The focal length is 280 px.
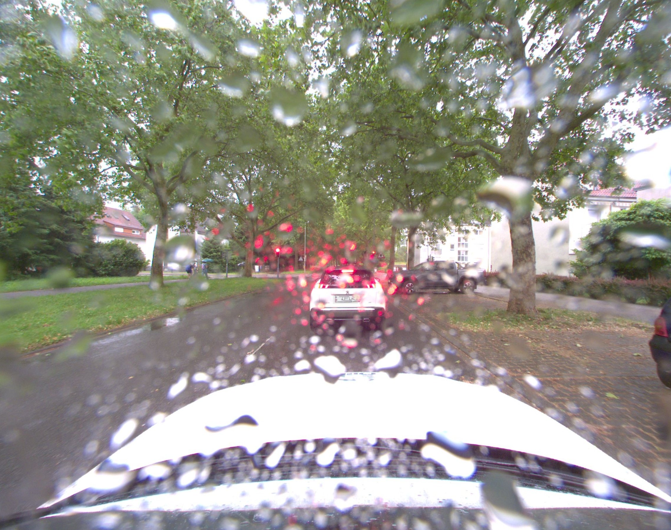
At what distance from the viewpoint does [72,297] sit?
10.9 m

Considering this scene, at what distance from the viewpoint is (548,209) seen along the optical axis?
31.8 feet

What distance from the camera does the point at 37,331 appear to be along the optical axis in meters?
6.04

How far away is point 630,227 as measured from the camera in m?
12.2

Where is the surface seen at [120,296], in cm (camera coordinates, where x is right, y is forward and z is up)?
(-832, 1150, -121)

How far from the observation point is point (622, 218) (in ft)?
41.5

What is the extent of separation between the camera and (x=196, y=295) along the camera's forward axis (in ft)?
41.3

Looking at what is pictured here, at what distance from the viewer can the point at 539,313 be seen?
7113 millimetres

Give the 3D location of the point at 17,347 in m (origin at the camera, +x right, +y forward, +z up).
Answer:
(-5.53, 5.25, -1.41)

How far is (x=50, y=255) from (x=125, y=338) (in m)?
24.6

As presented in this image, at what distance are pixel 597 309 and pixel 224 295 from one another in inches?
571

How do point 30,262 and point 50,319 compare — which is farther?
point 30,262

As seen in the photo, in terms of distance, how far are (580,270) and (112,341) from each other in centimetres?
2308

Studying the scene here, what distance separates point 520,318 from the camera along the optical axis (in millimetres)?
6947

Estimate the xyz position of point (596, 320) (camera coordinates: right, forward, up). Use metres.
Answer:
(6.45, 6.72, -1.34)

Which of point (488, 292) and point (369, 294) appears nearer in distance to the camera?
point (369, 294)

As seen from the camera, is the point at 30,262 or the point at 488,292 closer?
the point at 488,292

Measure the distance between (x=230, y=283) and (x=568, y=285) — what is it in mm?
19798

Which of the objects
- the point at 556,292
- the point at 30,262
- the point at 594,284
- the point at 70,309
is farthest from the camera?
the point at 30,262

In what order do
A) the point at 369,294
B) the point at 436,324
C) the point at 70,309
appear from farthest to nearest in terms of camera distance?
1. the point at 70,309
2. the point at 436,324
3. the point at 369,294

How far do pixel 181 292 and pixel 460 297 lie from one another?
13097 mm

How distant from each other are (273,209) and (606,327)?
112 feet

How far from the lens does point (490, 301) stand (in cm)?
1163
